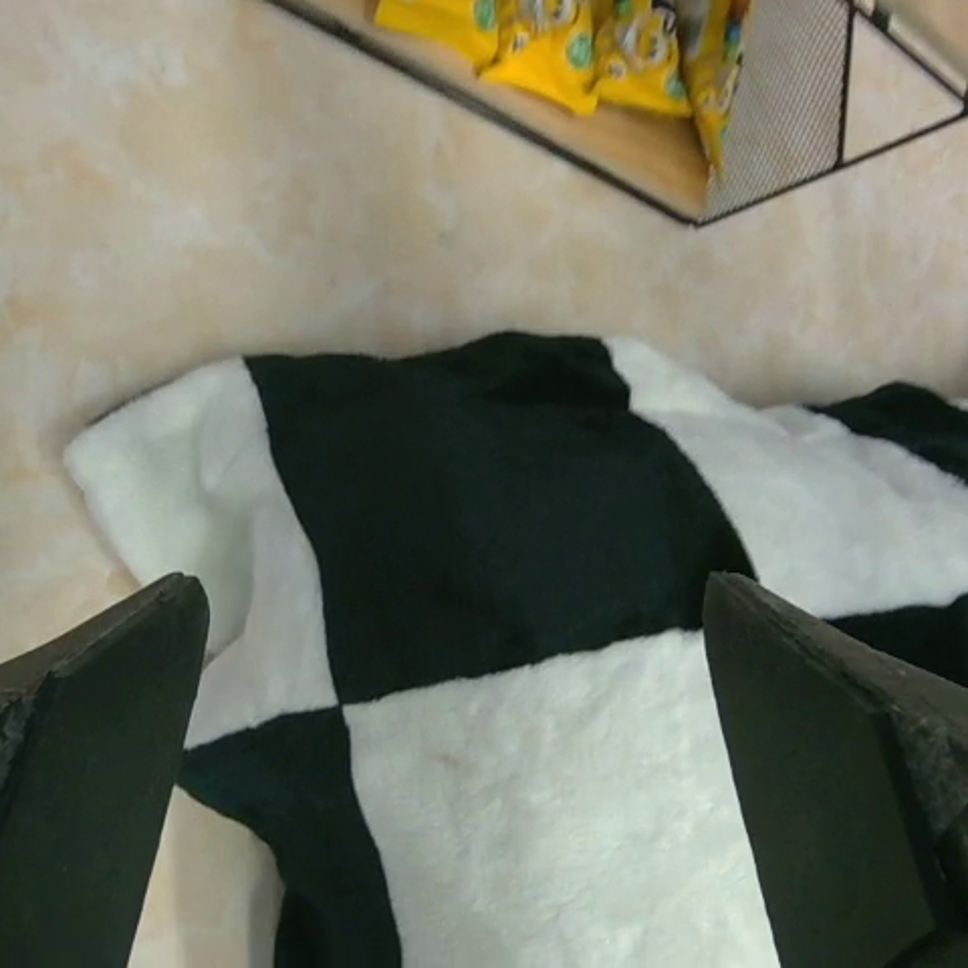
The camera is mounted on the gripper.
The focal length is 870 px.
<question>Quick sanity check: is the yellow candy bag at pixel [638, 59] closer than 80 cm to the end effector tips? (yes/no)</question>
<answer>Yes.</answer>
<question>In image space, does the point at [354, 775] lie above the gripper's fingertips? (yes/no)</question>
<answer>No.</answer>
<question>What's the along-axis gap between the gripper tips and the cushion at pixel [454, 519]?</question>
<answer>3.6 in.</answer>
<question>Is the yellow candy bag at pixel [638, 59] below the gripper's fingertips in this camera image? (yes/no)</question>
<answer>No.</answer>
